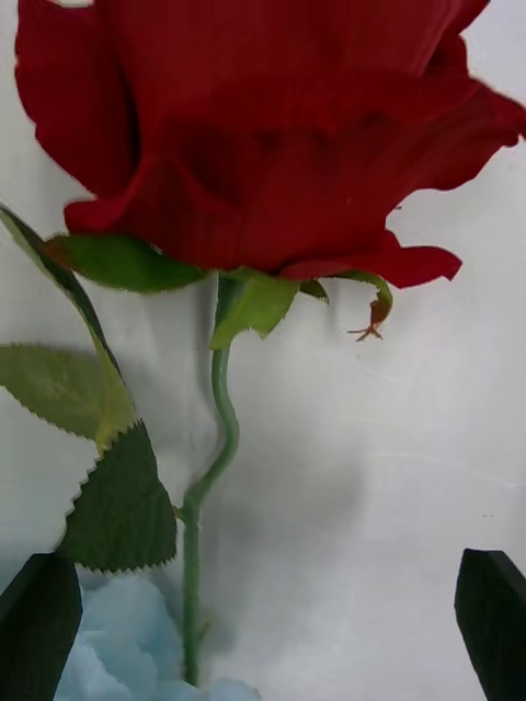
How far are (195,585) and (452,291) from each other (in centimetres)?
13.5

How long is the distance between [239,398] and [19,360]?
69mm

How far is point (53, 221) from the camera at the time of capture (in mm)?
125

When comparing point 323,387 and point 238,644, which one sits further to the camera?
point 238,644

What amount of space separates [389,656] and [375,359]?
0.399 ft

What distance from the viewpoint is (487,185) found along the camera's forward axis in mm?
123

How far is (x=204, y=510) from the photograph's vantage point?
14.9cm

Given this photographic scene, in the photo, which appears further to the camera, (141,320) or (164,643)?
(164,643)

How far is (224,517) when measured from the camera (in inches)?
5.91

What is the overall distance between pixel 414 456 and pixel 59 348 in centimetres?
12.1

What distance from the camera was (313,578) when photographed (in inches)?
6.18

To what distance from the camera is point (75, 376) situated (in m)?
0.134

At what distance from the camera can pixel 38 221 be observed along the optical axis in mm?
125

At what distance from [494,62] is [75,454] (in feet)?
0.560

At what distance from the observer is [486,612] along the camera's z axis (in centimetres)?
8.8

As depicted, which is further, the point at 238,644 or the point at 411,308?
the point at 238,644

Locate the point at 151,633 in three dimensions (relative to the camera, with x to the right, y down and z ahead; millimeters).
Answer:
(-37, 100, 151)

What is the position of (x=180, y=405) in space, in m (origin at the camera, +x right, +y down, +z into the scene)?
(-0.025, 0.017, 0.140)

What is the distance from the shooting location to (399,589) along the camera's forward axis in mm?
158

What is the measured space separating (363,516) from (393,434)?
0.032 metres

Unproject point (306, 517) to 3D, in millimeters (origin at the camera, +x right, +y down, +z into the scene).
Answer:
(17, 58, 150)
